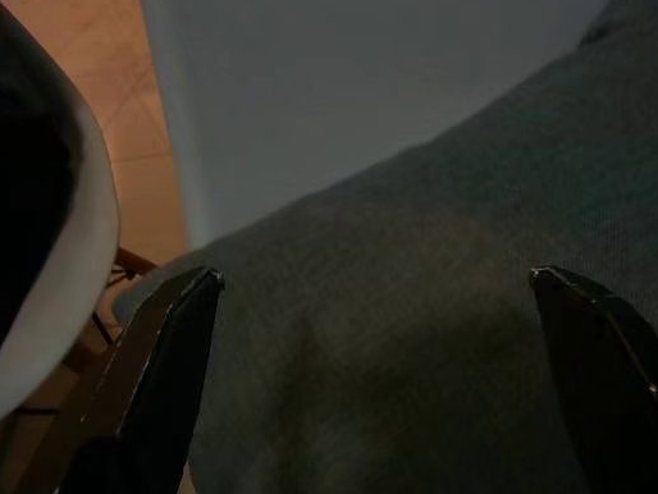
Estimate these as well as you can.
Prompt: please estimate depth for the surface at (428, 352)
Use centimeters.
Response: 17.0 cm

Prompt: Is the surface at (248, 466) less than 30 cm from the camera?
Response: yes

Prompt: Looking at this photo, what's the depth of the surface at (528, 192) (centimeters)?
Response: 19.4 cm

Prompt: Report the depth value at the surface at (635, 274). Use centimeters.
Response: 16.5 cm

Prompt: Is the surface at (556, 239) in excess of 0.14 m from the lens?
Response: yes

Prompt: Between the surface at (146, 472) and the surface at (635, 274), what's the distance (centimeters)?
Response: 15.4 cm

